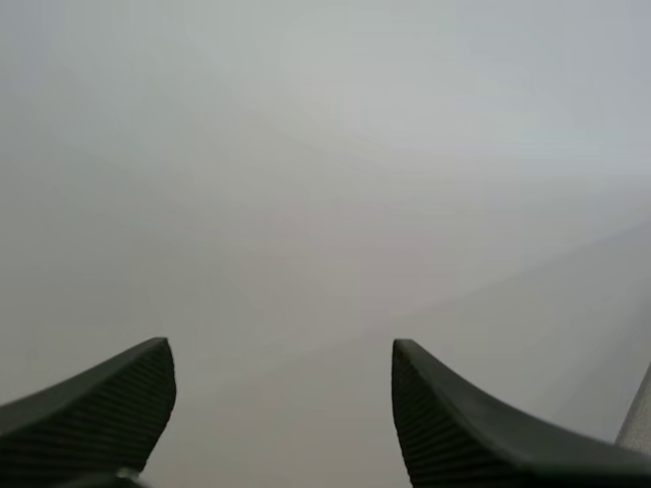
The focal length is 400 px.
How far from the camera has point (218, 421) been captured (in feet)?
1.305

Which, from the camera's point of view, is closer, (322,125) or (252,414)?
(322,125)

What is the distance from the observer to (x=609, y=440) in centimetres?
44.0

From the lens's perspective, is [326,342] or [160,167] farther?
[326,342]

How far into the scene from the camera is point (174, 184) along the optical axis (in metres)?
0.355

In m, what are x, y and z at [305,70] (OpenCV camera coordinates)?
(-0.020, -0.161, 0.357)

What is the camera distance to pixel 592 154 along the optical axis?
387mm

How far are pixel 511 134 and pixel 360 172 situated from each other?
0.151 meters

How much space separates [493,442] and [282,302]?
1.082 feet

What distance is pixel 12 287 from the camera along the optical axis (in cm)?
36.0

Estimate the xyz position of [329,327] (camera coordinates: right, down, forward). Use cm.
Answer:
(0.1, 7.9, 38.9)

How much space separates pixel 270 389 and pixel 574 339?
0.323m

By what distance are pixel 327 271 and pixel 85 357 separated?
24.7 cm

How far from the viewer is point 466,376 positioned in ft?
1.347

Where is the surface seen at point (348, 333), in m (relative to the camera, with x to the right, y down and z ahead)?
(0.020, 0.085, 0.392)

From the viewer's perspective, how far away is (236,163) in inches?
14.06

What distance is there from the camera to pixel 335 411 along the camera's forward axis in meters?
0.405

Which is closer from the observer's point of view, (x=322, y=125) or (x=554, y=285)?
(x=322, y=125)

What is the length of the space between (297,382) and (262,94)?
0.917 ft

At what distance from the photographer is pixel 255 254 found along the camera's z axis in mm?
371

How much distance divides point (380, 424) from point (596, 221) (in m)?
0.304
